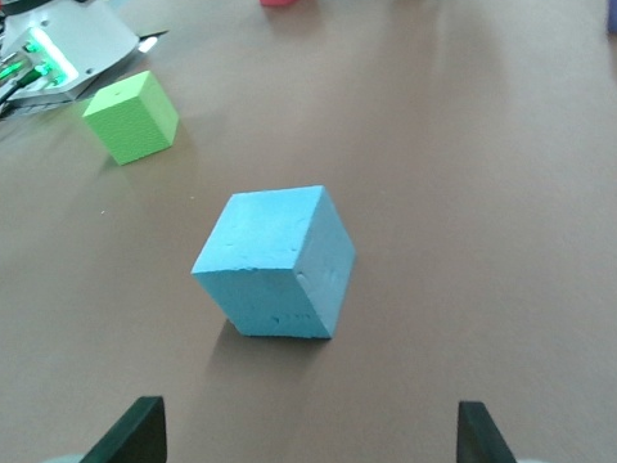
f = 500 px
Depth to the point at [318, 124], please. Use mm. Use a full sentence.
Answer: From the viewpoint of this photo, the point at [318, 124] is 444mm away.
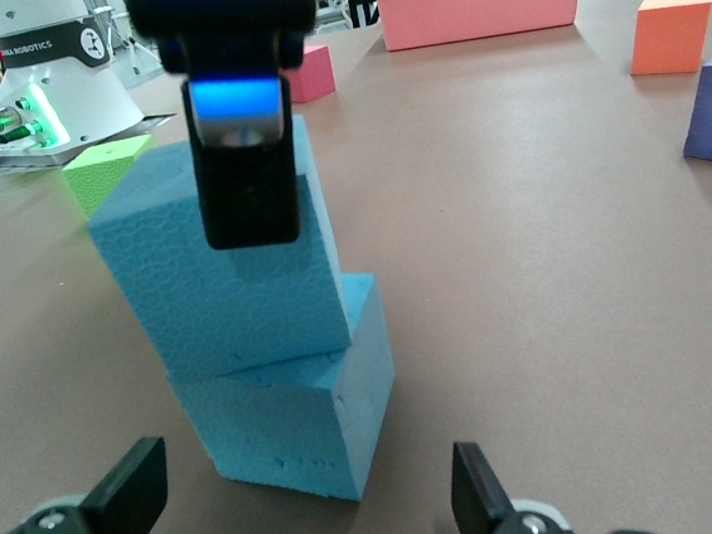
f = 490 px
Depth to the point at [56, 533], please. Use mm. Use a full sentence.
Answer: From the viewpoint of this photo, the point at [56, 533] is 99mm away.
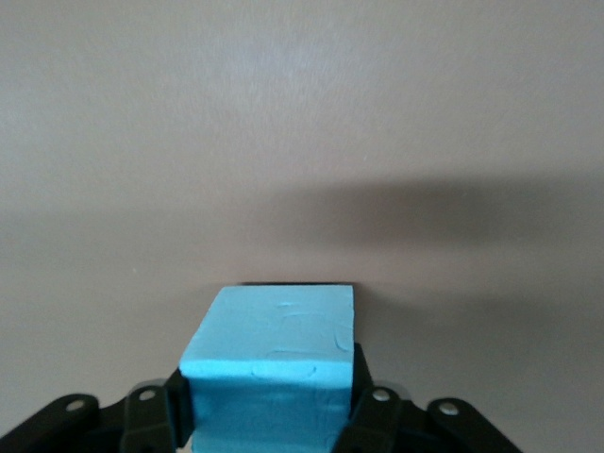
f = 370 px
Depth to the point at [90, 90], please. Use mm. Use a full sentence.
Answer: From the viewpoint of this photo, the point at [90, 90] is 188mm away.
